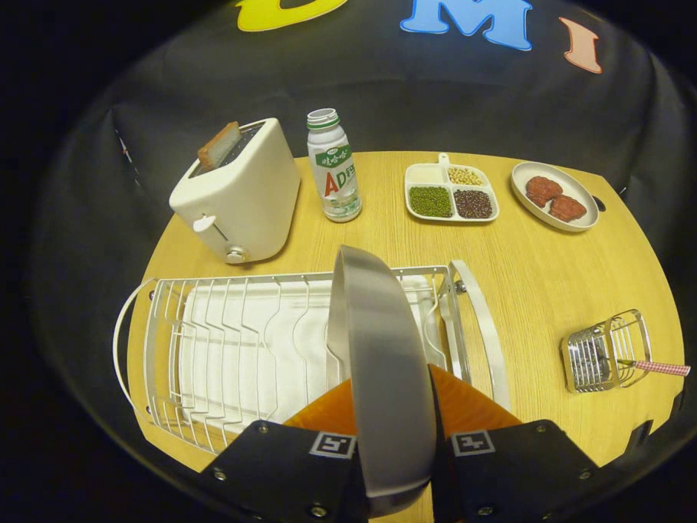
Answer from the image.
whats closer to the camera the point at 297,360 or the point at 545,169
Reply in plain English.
It looks like the point at 297,360 is nearer.
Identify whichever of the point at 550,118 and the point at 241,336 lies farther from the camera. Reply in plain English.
The point at 550,118 sits farther back.
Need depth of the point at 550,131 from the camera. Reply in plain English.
Approximately 472 millimeters.
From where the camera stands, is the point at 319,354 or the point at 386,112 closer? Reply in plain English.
I'd say the point at 319,354.
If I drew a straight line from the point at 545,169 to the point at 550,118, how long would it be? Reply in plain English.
They're about 302 millimeters apart.
